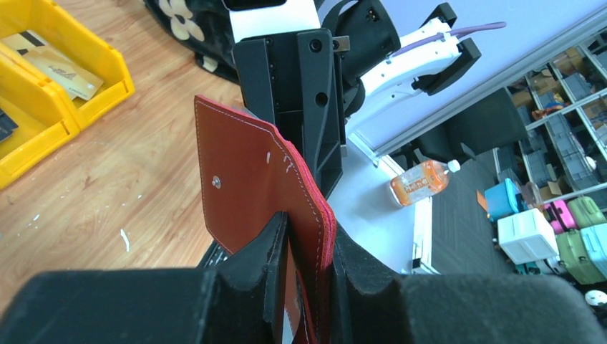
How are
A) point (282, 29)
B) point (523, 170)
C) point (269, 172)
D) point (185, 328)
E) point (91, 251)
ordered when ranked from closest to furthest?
1. point (185, 328)
2. point (269, 172)
3. point (282, 29)
4. point (91, 251)
5. point (523, 170)

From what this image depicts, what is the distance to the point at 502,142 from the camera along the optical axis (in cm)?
232.5

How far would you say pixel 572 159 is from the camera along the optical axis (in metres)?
3.990

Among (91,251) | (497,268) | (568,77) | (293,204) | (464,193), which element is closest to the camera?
(293,204)

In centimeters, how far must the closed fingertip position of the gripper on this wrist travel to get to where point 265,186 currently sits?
2.5

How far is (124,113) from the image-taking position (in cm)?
52.4

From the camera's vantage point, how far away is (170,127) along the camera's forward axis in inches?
22.45

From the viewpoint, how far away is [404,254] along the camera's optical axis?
2.861 feet

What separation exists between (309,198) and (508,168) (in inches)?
215.17

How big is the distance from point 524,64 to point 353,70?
2.059ft

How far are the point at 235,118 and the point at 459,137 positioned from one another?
2.698 m

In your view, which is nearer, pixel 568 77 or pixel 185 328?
pixel 185 328

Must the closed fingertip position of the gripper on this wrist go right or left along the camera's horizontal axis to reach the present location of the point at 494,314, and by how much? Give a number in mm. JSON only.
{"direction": "right", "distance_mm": 20}

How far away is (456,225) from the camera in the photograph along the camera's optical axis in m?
3.148

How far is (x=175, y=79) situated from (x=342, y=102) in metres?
0.518

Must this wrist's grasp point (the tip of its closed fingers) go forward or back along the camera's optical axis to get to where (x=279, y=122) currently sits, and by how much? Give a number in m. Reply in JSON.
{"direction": "forward", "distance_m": 0.057}

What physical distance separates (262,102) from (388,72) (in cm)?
24.5

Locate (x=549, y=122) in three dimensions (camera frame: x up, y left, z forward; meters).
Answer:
(0.782, -3.594, 4.566)

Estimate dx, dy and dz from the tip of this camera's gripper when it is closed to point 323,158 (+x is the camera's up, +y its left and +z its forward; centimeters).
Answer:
(3.0, -1.0, 4.9)

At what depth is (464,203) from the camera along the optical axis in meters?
3.522

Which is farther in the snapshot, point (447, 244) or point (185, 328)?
point (447, 244)

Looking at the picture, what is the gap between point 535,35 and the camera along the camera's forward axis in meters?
0.661

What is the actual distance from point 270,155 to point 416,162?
2.751 meters

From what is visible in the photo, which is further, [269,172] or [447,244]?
[447,244]

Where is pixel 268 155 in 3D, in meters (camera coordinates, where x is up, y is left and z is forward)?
(0.009, 0.019, 0.145)

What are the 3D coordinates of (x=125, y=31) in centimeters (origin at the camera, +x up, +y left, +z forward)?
(27.8, 35.6, 59.3)

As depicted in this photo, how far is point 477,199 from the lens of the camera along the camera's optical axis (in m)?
3.848
